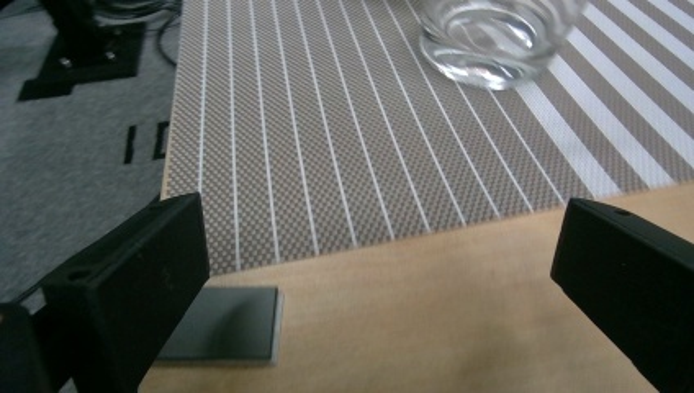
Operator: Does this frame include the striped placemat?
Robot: yes
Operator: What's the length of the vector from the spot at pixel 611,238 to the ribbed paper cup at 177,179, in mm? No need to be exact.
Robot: This image doesn't seem to have a ribbed paper cup in it.
